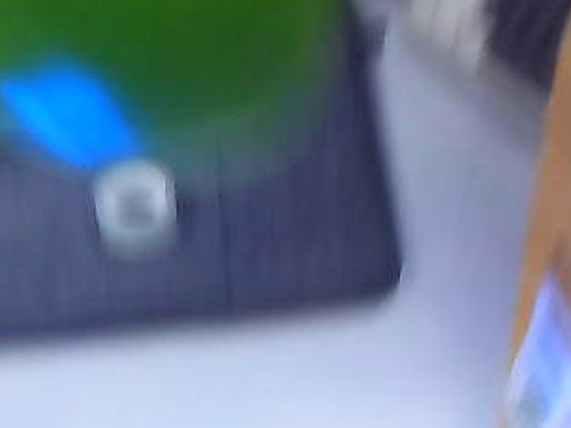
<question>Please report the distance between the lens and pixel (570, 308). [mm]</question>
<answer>239 mm</answer>
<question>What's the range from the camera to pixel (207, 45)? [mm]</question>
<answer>123 mm</answer>
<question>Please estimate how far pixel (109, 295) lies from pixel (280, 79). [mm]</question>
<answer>361 mm</answer>
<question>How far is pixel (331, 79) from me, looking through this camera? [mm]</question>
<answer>577 mm</answer>
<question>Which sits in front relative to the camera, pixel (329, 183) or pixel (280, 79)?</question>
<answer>pixel (280, 79)</answer>
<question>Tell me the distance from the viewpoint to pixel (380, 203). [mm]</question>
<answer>509 mm</answer>
